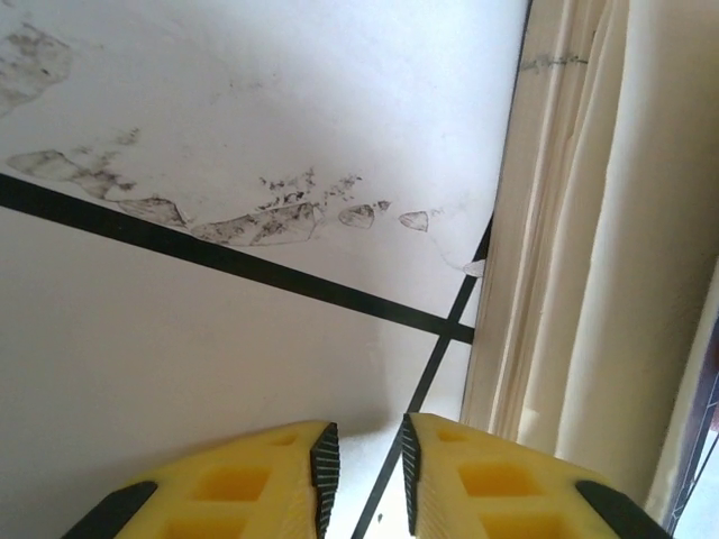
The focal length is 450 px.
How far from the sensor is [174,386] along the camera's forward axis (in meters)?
0.072

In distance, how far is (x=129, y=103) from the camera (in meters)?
0.058

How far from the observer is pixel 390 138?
0.260ft

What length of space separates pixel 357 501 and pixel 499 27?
0.341ft

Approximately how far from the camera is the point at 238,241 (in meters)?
0.071

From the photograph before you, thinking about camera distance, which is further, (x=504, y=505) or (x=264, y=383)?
(x=264, y=383)

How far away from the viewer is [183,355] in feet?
0.235

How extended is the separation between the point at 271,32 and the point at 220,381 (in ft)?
0.184

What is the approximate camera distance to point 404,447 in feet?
0.321

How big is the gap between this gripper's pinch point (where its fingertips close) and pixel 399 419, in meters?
0.010

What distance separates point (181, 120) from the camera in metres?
0.062

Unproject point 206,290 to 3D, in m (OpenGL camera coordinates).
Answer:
(-0.024, -0.003, -0.070)

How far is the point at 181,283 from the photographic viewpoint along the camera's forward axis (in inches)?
2.69

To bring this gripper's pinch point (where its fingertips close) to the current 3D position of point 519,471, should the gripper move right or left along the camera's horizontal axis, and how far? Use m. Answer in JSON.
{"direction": "right", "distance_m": 0.025}

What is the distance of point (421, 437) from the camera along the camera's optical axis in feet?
0.263

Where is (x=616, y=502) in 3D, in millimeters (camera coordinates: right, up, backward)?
(35, -31, -59)

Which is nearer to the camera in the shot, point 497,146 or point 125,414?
point 125,414

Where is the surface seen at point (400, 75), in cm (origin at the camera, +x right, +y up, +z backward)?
(0.7, 3.4, -7.7)

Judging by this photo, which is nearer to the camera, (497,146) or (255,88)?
(255,88)

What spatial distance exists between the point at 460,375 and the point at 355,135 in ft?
0.203

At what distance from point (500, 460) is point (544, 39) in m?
0.078

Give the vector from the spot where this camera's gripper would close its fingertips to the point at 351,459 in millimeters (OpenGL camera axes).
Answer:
(-3, -7, -2)

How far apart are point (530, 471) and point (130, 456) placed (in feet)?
0.210

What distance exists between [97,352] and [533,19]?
0.098 metres
